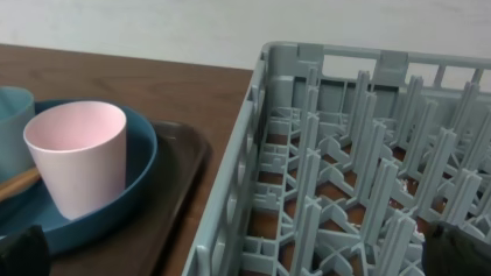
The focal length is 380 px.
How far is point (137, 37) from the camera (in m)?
0.65
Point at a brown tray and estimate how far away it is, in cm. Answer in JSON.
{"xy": [99, 275], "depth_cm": 28.3}
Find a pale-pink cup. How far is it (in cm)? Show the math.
Location: (76, 133)
Edges: (64, 104), (108, 202)
Size in pixels = √((108 − 64)² + (202 − 104)²) = 107 px
True size ≈ 9.0 cm
Depth = focal length × true size / size in pixels = 380 × 9.0 / 107 = 32.0 cm
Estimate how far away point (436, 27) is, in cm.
53.5
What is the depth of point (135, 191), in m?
0.31
